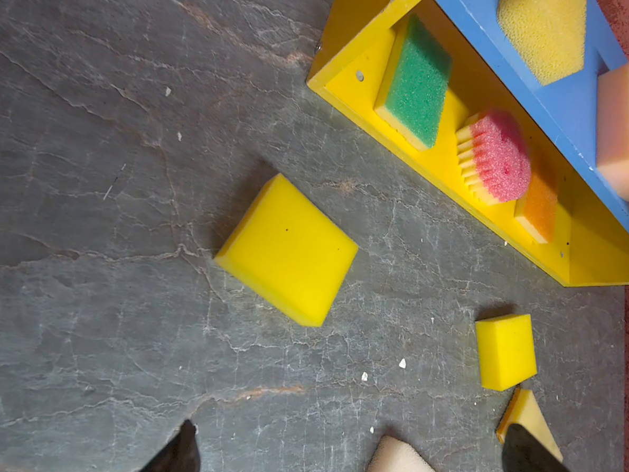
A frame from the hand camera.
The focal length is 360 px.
- In camera-relative terms, what left/right, up/down and forward/back movement carries the yellow sponge near <286, 250> to the position of the green-topped sponge near <413, 90>?
- 0.108 meters to the right; 0.148 meters up; 0.103 meters forward
- in this photo, which way does the yellow sponge near <286, 250> have to slide to end up at the pink round sponge near <494, 160>: right or left?
- right
- From the pink round sponge near <494, 160>, which vertical direction in the image leads to the yellow sponge near <286, 250>? Say up or down.
- down
- If the gripper travels 0.16 meters the way it's pointing, do its fingertips stop short of the point level with the pink round sponge near <494, 160>? Return a boolean.
- true
